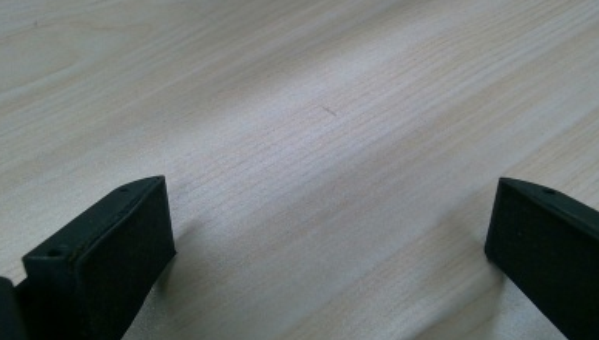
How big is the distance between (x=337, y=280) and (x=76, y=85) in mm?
154

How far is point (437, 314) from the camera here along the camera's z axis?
113 mm

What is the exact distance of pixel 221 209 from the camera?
13.1 centimetres

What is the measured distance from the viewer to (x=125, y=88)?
16.2cm

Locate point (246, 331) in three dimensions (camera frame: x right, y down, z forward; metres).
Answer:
(-0.018, 0.053, 0.110)

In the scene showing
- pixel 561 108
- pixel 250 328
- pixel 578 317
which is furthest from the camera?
pixel 561 108

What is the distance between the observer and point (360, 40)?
0.179 m

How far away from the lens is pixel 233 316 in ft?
0.367

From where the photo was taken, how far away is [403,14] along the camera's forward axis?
0.189 metres

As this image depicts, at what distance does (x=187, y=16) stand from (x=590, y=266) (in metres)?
0.202

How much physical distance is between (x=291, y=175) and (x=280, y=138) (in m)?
0.019

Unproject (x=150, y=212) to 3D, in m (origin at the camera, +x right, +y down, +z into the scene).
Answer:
(-0.038, 0.011, 0.084)

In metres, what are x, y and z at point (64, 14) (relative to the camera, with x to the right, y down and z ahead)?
(-0.134, -0.088, 0.190)

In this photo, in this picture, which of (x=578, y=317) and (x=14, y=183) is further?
(x=14, y=183)

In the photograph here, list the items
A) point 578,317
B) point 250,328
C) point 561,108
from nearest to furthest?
1. point 578,317
2. point 250,328
3. point 561,108

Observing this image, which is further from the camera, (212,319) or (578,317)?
(212,319)

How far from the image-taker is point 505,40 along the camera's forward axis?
180 millimetres

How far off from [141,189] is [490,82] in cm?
16.3

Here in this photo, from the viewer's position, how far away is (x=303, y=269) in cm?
12.0

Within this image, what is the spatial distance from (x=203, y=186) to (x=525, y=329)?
0.126m

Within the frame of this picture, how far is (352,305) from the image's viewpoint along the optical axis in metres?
0.114

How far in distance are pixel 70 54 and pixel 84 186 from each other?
0.083 m

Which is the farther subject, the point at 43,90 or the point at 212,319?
the point at 43,90
